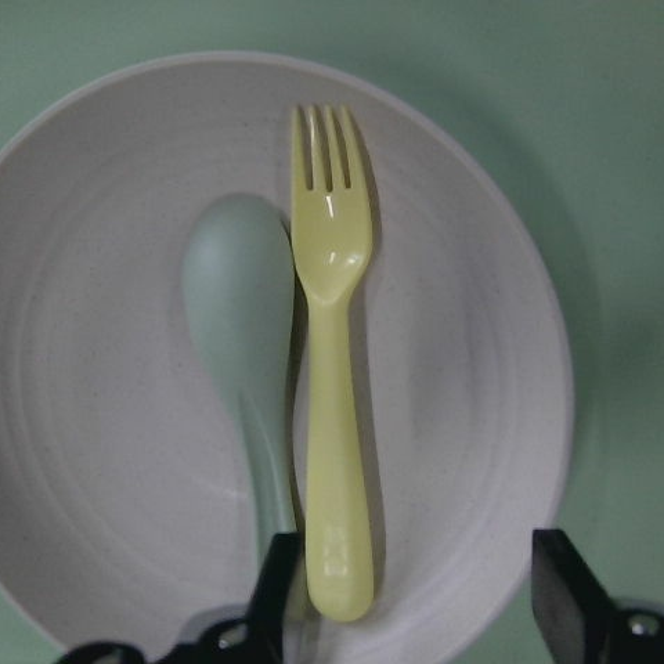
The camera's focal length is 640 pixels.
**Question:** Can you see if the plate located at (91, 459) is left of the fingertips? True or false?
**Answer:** true

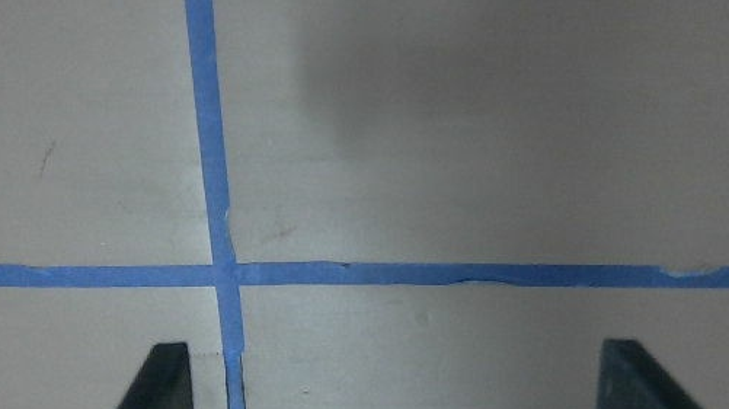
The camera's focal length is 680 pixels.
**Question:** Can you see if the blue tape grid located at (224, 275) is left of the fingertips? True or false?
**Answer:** true

